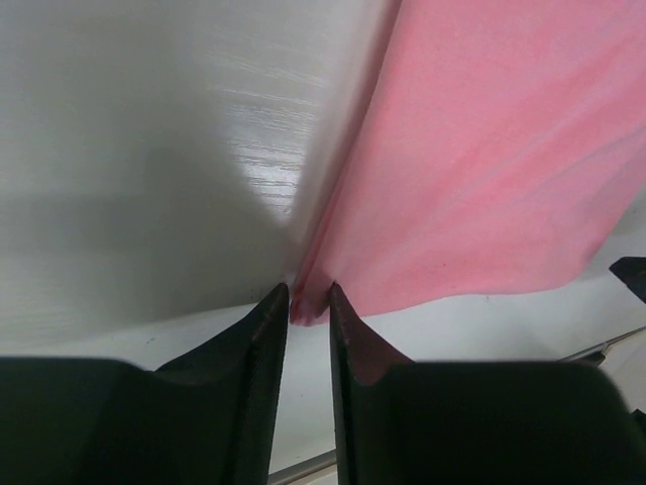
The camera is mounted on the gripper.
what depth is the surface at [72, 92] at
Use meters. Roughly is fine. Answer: 0.08
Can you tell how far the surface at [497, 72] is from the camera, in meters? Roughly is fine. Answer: 0.13
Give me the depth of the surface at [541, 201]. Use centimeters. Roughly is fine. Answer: 20
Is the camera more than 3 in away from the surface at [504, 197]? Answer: yep
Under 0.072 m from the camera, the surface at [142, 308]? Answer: nope
